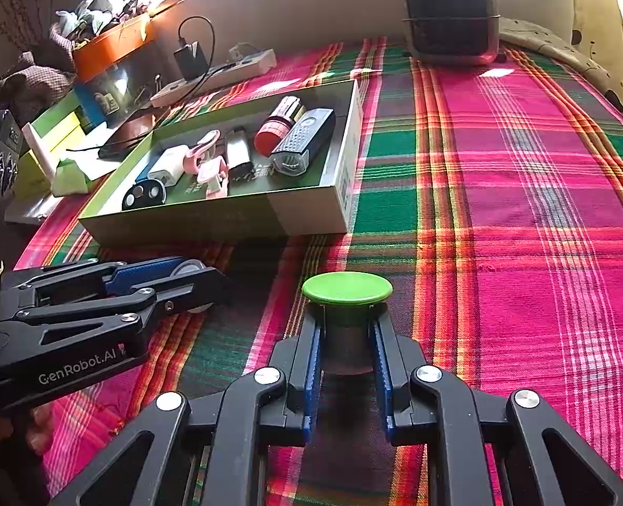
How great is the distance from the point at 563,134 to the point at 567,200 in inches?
3.41

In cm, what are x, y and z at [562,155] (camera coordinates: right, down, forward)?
(18.0, -6.8, 17.1)

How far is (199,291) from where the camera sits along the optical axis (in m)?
0.159

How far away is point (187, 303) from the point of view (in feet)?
0.486

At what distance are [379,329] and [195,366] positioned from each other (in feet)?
0.347

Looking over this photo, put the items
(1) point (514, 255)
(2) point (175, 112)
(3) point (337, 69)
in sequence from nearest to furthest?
(1) point (514, 255), (3) point (337, 69), (2) point (175, 112)

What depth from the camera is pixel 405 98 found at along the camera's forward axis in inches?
10.82

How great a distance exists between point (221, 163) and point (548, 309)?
238mm

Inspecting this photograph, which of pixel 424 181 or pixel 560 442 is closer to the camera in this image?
pixel 560 442

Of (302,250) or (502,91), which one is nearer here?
(302,250)

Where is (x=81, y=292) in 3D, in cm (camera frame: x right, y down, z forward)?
(-13.1, 2.4, 14.7)

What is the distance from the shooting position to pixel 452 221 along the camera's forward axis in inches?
6.53

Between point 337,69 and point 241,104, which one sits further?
point 337,69

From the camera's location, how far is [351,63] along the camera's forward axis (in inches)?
15.29

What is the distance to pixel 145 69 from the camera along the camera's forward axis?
1.997 feet

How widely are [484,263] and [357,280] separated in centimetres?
7.2

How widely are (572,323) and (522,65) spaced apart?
347 mm

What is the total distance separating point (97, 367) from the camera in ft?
0.287

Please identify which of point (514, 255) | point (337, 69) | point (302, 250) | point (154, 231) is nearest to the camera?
point (514, 255)

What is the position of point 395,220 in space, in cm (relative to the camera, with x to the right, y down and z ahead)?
(4.8, -1.8, 17.9)

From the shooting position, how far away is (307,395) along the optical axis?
75mm

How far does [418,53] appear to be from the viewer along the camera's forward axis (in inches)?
12.60

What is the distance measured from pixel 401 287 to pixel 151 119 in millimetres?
484
